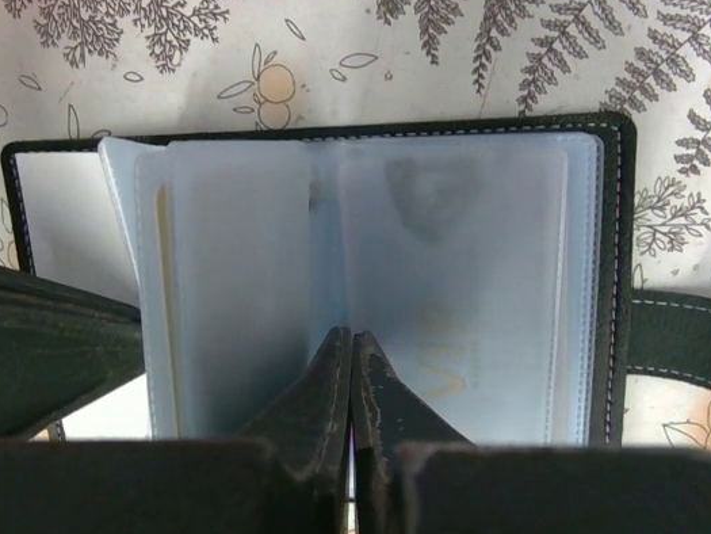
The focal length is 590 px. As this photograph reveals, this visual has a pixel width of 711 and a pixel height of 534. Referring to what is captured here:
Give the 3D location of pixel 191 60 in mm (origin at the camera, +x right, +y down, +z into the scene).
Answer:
(-43, -54, 154)

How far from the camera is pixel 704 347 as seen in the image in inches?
5.36

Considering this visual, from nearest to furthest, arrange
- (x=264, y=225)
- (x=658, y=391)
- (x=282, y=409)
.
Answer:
(x=282, y=409) < (x=264, y=225) < (x=658, y=391)

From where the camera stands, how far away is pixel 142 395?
0.172m

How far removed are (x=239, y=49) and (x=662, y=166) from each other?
4.22 inches

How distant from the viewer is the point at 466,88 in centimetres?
14.0

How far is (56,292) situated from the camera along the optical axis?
0.425 ft

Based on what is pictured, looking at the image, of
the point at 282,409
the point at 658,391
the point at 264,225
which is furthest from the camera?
the point at 658,391

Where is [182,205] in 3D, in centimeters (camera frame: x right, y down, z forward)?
(-3.3, -1.2, 11.3)

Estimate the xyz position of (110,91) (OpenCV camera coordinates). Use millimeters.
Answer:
(-67, -48, 160)

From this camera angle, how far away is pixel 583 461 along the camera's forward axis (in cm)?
3.3

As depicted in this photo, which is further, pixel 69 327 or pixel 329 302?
pixel 329 302

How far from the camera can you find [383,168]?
0.143m

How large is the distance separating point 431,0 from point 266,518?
13.1cm

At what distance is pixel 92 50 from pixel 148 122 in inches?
0.98

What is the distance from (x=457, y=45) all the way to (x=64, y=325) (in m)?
0.109

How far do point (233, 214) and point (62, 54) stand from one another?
8.5 centimetres

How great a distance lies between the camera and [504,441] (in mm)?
148

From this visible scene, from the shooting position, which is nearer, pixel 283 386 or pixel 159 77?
pixel 283 386

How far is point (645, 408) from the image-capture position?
0.476ft

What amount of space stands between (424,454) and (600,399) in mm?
124

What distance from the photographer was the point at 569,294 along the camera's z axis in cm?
13.9
